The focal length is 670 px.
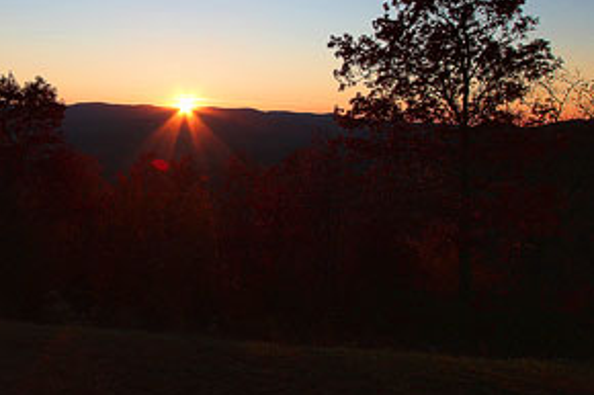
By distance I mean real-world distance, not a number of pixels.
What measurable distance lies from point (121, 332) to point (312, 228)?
1540 cm

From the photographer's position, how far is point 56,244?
2927cm

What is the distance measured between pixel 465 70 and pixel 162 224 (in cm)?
1641

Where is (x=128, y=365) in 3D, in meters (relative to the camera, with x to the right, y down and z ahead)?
(-3.79, 3.73, 14.86)

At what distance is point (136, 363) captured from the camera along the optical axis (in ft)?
49.3

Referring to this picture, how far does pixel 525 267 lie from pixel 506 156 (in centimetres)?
1267

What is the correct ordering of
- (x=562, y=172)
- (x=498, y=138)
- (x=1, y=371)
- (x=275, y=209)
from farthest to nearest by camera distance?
(x=562, y=172) > (x=275, y=209) > (x=498, y=138) > (x=1, y=371)

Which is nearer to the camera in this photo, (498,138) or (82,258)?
(498,138)

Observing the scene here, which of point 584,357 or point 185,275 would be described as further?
point 185,275

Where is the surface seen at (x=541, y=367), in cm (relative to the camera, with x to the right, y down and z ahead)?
(549, 383, 1697)

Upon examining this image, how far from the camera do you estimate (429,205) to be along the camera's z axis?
23.0 metres

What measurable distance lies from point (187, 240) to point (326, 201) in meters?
6.83

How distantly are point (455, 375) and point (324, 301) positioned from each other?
44.3 feet

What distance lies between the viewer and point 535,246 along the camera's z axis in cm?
3109

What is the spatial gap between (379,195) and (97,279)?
1341 centimetres

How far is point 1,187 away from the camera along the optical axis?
29769 mm

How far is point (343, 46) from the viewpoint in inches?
891

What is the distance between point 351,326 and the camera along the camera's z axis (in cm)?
2612

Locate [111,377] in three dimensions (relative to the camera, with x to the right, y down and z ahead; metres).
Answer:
(-3.96, 3.82, 14.15)

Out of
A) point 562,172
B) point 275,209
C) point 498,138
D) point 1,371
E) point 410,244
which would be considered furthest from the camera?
point 562,172

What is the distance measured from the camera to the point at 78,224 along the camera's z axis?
104ft

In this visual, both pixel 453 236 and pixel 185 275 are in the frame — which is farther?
pixel 185 275

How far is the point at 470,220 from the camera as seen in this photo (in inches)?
893
